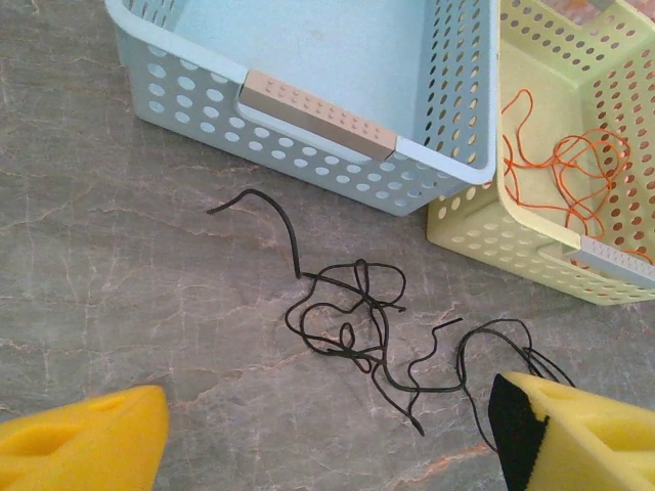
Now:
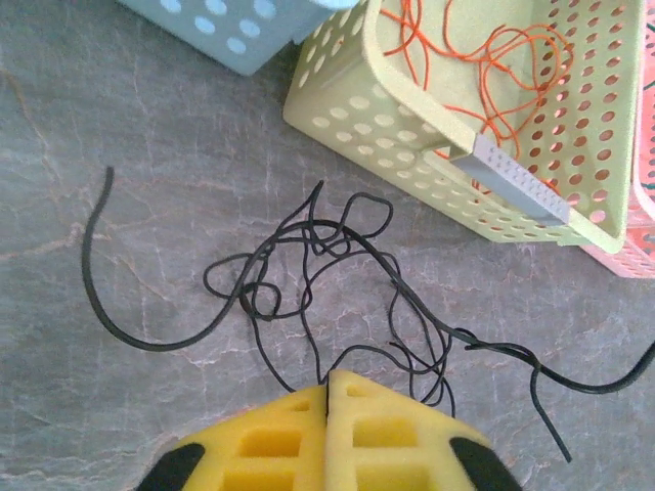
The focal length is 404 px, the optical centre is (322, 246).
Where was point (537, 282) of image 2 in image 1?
[650, 336]
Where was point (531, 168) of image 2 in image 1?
[618, 239]
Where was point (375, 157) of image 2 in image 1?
[497, 256]
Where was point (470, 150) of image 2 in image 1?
[579, 247]
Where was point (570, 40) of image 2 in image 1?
[623, 135]
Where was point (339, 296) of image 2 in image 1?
[489, 364]
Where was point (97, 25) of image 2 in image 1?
[316, 205]
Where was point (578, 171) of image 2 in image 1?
out of view
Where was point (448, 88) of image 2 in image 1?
[533, 191]
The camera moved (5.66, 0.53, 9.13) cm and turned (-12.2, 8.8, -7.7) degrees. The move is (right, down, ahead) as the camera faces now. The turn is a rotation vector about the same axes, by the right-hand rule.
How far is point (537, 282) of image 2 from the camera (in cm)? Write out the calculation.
Same point in image 1: (650, 336)
Lens distortion: small
With the camera's turn undone = (650, 336) rotated by (12.2, -8.8, 7.7) degrees = (543, 278)
Disparity in x = 543 − 537 = 6 px, too small to triangulate
Depth by eye ≈ 33.4 cm
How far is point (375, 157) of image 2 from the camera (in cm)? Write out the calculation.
Same point in image 1: (497, 256)
Lens distortion: small
With the camera's turn undone = (497, 256) rotated by (12.2, -8.8, 7.7) degrees = (432, 190)
Disparity in x = 432 − 375 = 57 px
Pixels from centre = 432 − 322 = 110 px
Depth = (focal length × move right − pixels from centre × move ahead) / disparity = (404 × 5.66 − 110 × 9.13) / 57 = (2286.64 − 1004.3) / 57 = 1282.34 / 57 = 22.5 cm
